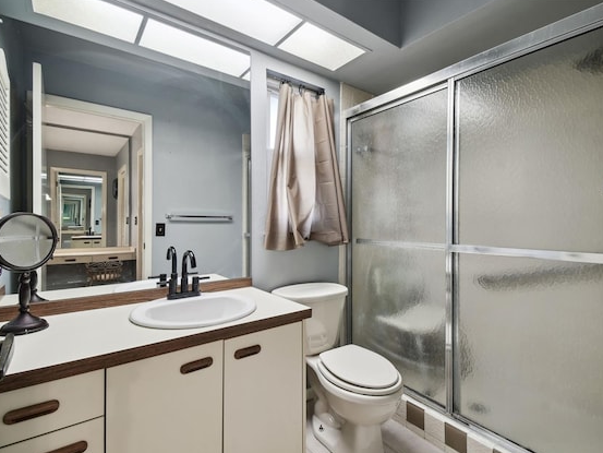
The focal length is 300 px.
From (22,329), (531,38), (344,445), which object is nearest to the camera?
(22,329)

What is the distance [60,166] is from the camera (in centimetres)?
130

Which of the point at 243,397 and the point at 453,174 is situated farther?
the point at 453,174

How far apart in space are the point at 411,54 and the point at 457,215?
1.06m

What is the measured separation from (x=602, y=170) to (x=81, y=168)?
2.11 meters

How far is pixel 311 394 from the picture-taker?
2007 mm

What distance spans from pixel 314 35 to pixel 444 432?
7.44 ft

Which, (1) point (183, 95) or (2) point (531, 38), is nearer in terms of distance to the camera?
(2) point (531, 38)

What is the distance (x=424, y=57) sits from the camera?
1917 millimetres

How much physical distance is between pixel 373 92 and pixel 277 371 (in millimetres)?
2133

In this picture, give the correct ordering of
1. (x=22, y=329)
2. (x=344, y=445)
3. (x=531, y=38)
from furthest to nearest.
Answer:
(x=344, y=445)
(x=531, y=38)
(x=22, y=329)

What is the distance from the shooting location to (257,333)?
1.19 m

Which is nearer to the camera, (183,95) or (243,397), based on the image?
(243,397)

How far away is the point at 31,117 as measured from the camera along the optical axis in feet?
4.01

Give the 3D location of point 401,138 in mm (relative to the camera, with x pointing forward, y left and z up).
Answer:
(1897, -625, 550)

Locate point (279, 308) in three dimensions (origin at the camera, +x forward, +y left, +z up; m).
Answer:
(1.35, 0.10, -0.36)

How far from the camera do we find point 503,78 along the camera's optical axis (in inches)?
55.8

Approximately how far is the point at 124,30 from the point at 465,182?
1.83 meters

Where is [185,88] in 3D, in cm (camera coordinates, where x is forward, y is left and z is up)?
(162, 61, 73)

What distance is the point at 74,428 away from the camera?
2.76ft

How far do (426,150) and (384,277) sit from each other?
84 centimetres

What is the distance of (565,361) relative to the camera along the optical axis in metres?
1.24

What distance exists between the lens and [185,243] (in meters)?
1.61
